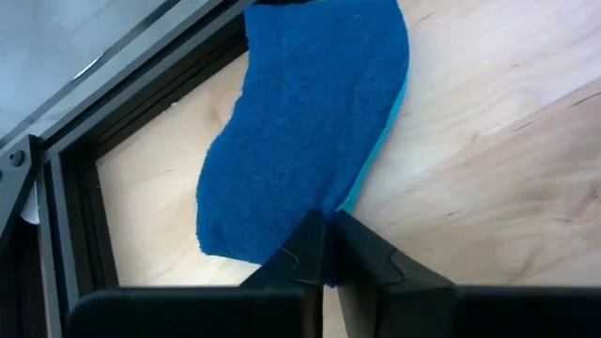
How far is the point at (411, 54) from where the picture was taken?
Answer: Close to 11.5 cm.
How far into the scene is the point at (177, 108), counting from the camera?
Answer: The camera is 15.2 cm from the point at (177, 108).
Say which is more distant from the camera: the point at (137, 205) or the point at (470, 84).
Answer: The point at (137, 205).
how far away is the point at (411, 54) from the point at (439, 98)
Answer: It's about 2.1 cm.
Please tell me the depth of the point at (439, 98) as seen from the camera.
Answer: About 10.8 cm.
